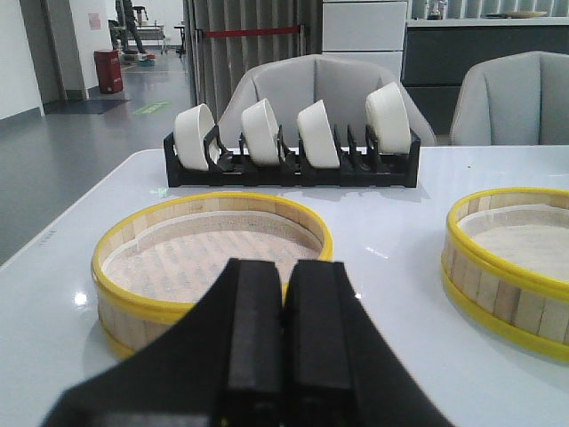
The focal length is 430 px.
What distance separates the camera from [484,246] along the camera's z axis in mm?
457

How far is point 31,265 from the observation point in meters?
0.50

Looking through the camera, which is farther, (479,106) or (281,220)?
(479,106)

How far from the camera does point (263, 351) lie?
3.13 inches

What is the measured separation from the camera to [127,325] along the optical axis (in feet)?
1.13

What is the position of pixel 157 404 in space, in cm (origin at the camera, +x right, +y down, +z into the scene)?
(-1.8, 3.0, 6.2)

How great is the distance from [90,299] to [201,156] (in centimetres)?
31.1

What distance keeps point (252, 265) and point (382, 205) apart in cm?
54.8

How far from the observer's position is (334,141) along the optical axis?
736 mm

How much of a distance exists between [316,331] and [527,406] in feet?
1.00

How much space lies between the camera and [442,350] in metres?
0.36

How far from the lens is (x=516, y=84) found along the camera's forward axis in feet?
3.38

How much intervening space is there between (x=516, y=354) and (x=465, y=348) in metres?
0.04

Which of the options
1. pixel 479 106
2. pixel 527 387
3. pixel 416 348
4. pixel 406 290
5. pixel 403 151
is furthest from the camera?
pixel 479 106

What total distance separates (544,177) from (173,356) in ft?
2.61

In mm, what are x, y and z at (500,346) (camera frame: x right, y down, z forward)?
(180, 127, 367)

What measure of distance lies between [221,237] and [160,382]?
1.428ft

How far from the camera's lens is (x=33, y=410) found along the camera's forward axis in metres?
0.32

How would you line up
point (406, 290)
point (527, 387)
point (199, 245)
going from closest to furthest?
point (527, 387) < point (406, 290) < point (199, 245)

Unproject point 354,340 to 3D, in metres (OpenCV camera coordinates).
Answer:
(0.013, 0.028, 0.083)

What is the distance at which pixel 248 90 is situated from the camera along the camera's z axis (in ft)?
3.30

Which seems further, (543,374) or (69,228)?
(69,228)

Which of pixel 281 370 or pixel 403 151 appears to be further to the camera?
pixel 403 151
